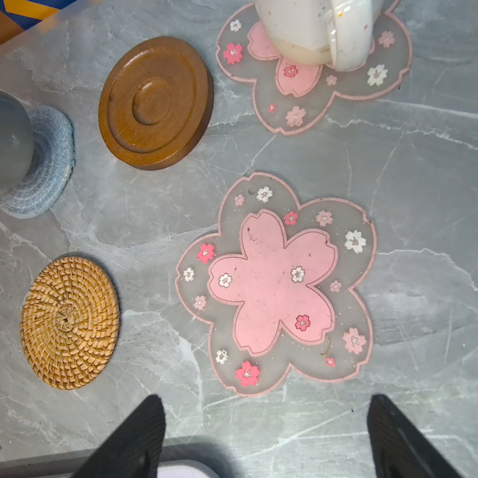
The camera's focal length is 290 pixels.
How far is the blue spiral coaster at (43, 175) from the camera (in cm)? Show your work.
Physical size ≈ 10.6 cm
Edges: (17, 218), (63, 113)
Size in the image = √((63 − 17)² + (218 − 113)²) = 115 px
Depth = focal length × physical size ÷ size in the image = 290 × 10.6 ÷ 115 = 26.7 cm
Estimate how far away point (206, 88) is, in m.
0.23
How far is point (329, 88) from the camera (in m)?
0.21
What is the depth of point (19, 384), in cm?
26.7
